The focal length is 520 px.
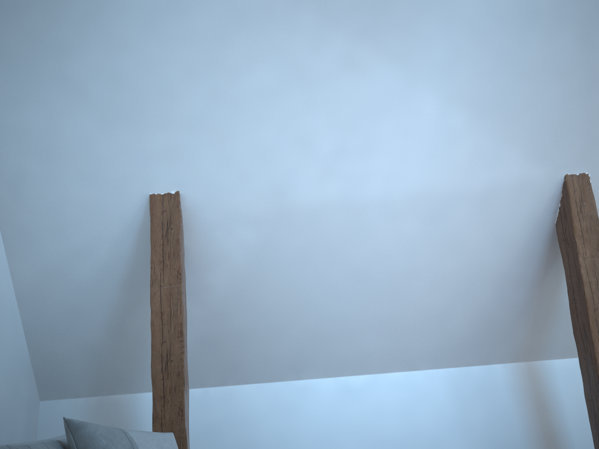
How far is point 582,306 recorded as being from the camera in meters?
2.74

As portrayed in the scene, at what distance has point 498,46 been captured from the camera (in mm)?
2556

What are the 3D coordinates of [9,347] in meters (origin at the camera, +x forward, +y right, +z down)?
(2.64, -1.48, 0.63)

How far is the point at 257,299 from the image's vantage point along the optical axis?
2.90 m

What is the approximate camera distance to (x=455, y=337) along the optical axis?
313cm

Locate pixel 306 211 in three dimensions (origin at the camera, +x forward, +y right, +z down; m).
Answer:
(2.75, 0.04, -0.07)

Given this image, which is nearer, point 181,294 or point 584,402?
point 181,294

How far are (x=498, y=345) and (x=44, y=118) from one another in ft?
9.26

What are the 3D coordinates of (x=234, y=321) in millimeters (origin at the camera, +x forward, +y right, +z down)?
(2931, -368, 547)

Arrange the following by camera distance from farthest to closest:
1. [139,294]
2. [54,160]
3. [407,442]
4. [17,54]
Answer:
[407,442], [139,294], [54,160], [17,54]

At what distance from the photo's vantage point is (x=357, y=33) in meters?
2.47

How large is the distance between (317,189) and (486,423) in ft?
5.78

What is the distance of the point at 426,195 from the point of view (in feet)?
9.15

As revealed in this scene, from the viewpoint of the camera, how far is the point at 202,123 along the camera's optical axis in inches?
99.7

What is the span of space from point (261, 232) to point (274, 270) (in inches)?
9.4

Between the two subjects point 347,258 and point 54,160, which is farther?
point 347,258

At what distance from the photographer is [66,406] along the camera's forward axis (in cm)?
298

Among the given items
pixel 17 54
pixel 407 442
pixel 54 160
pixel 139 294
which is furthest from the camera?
pixel 407 442

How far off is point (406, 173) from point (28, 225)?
1949mm

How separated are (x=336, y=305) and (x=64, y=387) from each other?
1623 mm

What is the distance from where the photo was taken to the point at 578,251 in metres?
2.76

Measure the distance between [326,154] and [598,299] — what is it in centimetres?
161

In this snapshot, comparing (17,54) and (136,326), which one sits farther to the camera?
(136,326)
